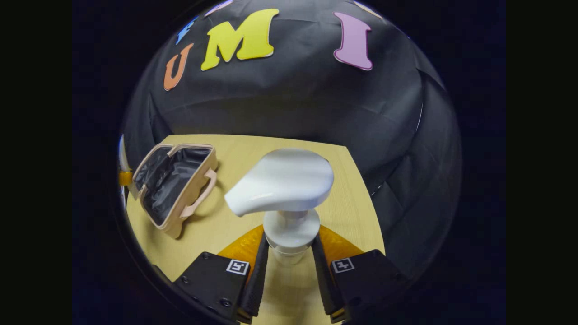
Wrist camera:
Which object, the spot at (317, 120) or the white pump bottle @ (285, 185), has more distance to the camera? the spot at (317, 120)
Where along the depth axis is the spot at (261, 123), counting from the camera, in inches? 21.7 in
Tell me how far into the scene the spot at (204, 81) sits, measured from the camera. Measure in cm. 42.6 cm
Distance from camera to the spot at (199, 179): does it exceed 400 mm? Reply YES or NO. NO
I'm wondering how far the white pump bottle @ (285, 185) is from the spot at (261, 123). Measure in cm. 54.1 cm
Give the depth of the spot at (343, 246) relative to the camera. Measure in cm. 8.7 cm
